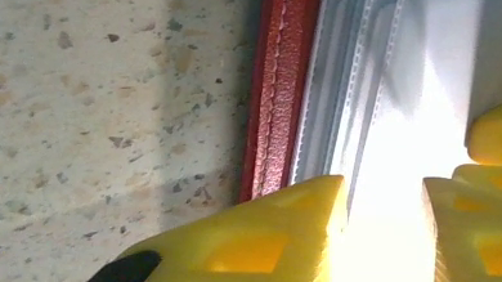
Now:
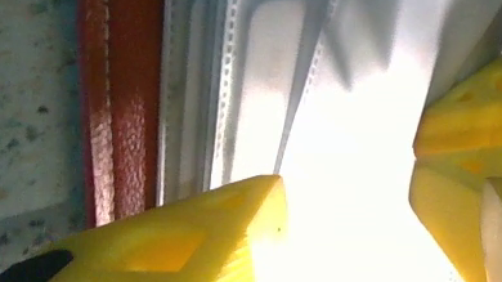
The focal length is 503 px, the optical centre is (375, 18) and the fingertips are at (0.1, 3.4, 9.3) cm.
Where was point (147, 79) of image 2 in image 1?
[301, 62]
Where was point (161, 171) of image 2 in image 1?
[298, 141]
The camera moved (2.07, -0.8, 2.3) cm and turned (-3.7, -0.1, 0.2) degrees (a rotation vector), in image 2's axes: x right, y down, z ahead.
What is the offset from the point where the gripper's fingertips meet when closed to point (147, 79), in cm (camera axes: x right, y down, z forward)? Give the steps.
In image 1: (301, 62)
Lens distortion: small
Without the rotation = (301, 62) rotated by (3.7, 0.1, -0.2) degrees = (302, 30)
Disparity in x = 302 - 147 = 155 px
Pixels from centre = 302 - 375 = -73 px
Depth = (focal length · move right - pixels from centre · move ahead) / disparity = (503 · 2.07 - (-73) · 2.3) / 155 = (1041.21 - (-167.9)) / 155 = 1209.11 / 155 = 7.8 cm
Right of the camera = (x - centre x) · depth / focal length = (147 - 375) · 7.8 / 503 = -3.5 cm
Down from the camera = (y - centre y) · depth / focal length = (79 - 18) · 7.8 / 503 = 0.9 cm
Offset = (right, down, depth) - fingertips = (-3.5, 0.9, 7.8) - (0.1, 3.4, 9.3) = (-3.6, -2.5, -1.5) cm
Between the fingers? no
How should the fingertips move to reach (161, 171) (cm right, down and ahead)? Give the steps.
In image 1: (298, 141)
Lens distortion: small
Without the rotation = (298, 141) rotated by (3.7, 0.1, -0.2) degrees = (300, 107)
Disparity in x = 300 - 161 = 139 px
Pixels from centre = 300 - 375 = -75 px
Depth = (focal length · move right - pixels from centre · move ahead) / disparity = (503 · 2.07 - (-75) · 2.3) / 139 = (1041.21 - (-172.5)) / 139 = 1213.71 / 139 = 8.7 cm
Right of the camera = (x - centre x) · depth / focal length = (161 - 375) · 8.7 / 503 = -3.7 cm
Down from the camera = (y - centre y) · depth / focal length = (171 - 18) · 8.7 / 503 = 2.6 cm
Offset = (right, down, depth) - fingertips = (-3.7, 2.6, 8.7) - (0.1, 3.4, 9.3) = (-3.8, -0.8, -0.6) cm
Between the fingers? maybe
